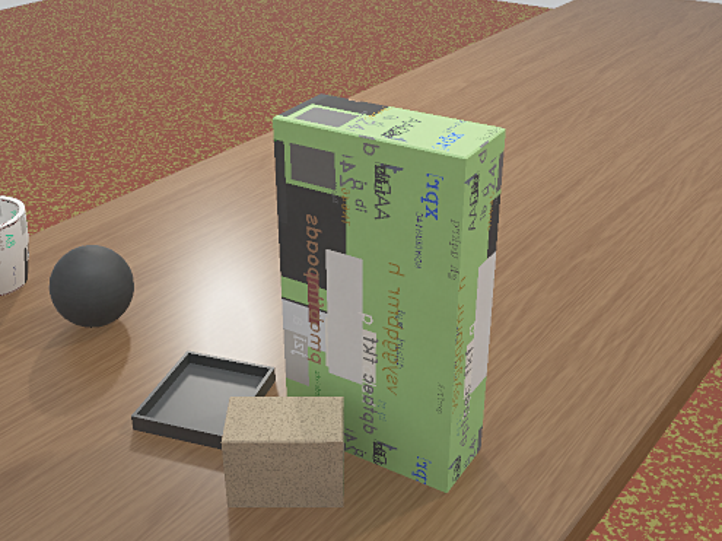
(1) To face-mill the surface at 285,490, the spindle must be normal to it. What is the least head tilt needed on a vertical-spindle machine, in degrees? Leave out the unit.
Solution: 90
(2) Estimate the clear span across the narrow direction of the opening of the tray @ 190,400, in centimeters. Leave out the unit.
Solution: 5.7
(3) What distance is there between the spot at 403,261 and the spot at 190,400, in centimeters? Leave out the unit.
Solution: 19.1
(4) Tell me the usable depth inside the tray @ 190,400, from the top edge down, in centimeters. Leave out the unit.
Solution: 0.8
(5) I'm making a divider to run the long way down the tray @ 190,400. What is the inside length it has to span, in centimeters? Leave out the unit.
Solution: 6.7
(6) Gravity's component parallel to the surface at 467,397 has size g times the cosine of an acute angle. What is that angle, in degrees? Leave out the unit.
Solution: 0
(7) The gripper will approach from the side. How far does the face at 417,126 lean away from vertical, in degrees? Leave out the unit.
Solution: 90
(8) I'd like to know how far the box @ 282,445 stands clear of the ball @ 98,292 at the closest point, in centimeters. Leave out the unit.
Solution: 15.7
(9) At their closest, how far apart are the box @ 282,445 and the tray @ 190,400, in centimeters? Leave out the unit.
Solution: 1.0
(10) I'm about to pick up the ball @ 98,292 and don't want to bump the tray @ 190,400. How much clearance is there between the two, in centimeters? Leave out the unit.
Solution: 6.2
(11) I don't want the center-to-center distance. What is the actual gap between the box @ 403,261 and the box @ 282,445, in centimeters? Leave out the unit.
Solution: 0.6
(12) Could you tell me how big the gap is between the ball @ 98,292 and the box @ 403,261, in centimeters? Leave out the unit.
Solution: 15.5
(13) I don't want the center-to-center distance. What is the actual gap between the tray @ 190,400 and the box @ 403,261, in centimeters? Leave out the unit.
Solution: 2.6
